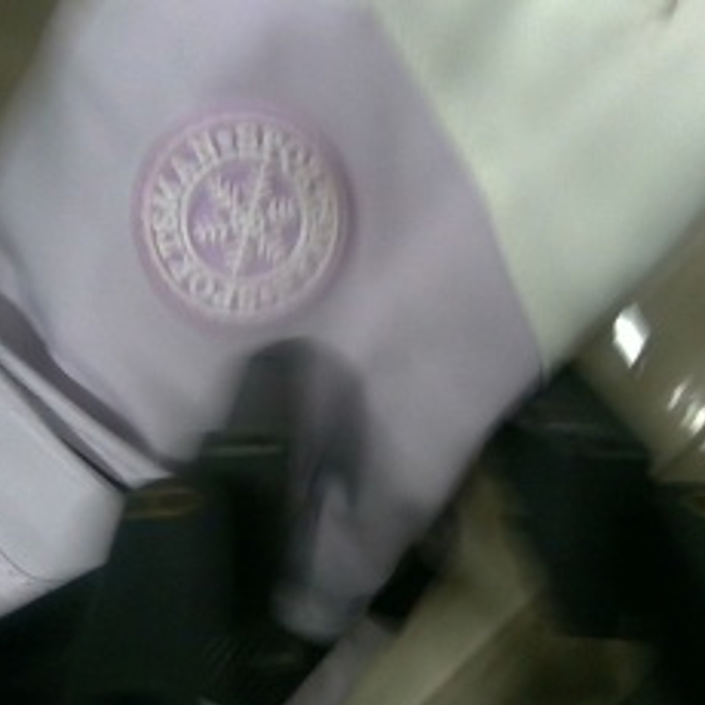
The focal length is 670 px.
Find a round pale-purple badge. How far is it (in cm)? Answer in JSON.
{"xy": [240, 219], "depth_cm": 8.4}
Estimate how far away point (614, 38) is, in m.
0.083
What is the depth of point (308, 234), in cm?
8.5
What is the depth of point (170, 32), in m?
0.082
